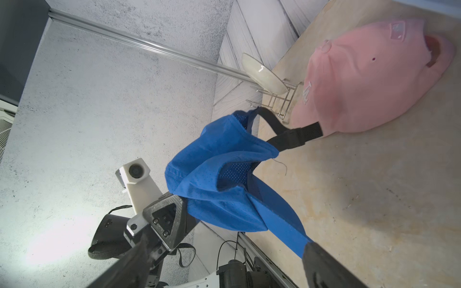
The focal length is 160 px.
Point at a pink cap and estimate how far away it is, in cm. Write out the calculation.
Position in the image: (373, 70)
Opposite edges: (350, 31), (386, 122)
Apparent span = sqrt((386 - 350)^2 + (122 - 31)^2) = 98 px
Real span: about 13.6 cm
Depth = focal length * real span / apparent span = 160 * 13.6 / 98 = 22.2 cm
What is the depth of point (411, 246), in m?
0.204
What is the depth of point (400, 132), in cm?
23.4
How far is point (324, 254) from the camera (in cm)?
8.0
